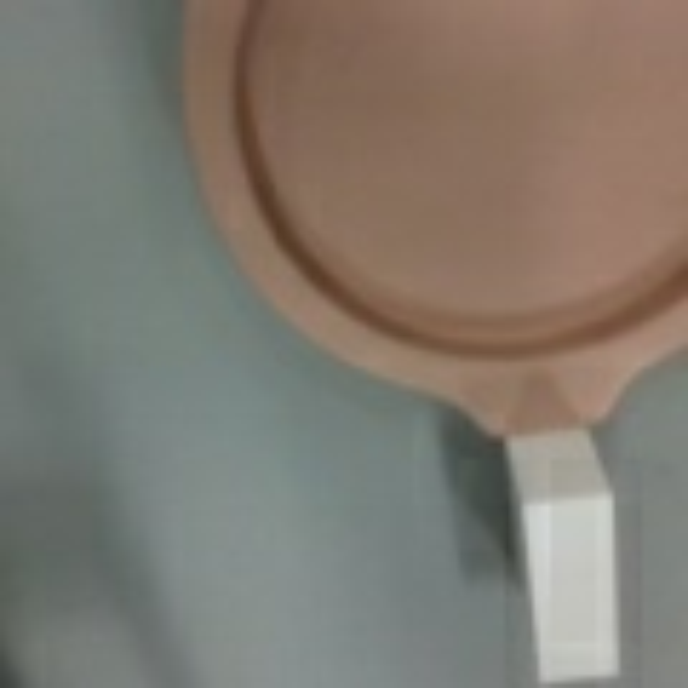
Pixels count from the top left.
Out of the point at (604,564) and the point at (450,645), closest to the camera is the point at (604,564).
Out of the point at (71,369) and the point at (392,129), closest to the camera is the point at (392,129).
In this image, the depth of the point at (409,37) is roughly 0.18 m.
As the crow flies, the point at (450,645) to the point at (71,369) is 0.14 m.
The picture puts the point at (312,134) at a depth of 0.18 m.
From the point at (409,37) to the point at (312,134) it is 0.03 m.
